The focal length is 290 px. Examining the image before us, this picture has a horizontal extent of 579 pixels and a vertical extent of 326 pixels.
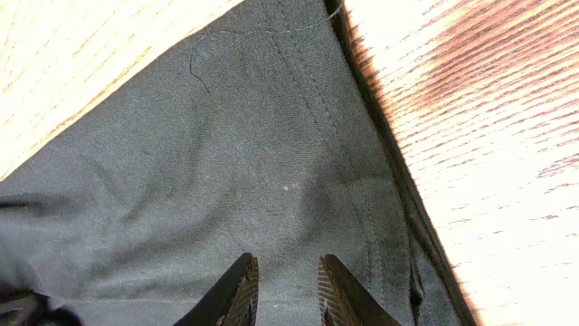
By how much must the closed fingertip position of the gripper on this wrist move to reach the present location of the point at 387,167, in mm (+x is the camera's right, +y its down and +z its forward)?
(43, -33, 29)

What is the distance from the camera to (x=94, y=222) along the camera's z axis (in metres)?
0.220

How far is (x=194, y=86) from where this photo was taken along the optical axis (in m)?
0.138

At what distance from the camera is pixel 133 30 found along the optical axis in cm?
13.5

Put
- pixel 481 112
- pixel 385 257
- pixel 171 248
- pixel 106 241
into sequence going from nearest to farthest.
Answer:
pixel 481 112 → pixel 385 257 → pixel 171 248 → pixel 106 241

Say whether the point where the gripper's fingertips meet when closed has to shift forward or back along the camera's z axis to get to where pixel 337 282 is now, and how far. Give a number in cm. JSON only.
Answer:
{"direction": "back", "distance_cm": 2.3}

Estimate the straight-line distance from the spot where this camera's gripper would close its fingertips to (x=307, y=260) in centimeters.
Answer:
6.9

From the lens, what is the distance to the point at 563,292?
0.123 meters

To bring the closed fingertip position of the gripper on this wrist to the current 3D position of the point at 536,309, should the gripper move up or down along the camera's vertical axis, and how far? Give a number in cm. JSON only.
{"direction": "down", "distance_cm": 3.1}

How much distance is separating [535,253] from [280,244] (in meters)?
0.114

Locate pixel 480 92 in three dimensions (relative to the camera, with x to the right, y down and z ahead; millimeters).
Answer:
(67, -24, 100)

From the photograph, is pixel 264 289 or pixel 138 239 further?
pixel 138 239

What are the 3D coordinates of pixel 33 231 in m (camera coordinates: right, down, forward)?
(-0.228, 0.063, 0.261)

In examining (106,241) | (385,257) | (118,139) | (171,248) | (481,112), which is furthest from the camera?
(106,241)

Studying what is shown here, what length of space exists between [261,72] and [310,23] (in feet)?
0.093

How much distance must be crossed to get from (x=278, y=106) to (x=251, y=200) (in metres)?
0.056

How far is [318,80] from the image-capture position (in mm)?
117

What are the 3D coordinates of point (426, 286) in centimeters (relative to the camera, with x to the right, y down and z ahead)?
(6.9, 6.1, 14.3)

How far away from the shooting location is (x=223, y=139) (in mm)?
146

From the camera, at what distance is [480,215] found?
120 millimetres

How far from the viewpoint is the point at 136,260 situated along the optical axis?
0.719ft

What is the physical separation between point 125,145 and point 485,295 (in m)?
0.206

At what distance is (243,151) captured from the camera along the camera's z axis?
0.478ft

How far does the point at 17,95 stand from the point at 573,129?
11.17 inches

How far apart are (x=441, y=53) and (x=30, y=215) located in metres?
0.325

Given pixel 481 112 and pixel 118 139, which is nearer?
pixel 481 112

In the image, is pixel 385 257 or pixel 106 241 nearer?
pixel 385 257
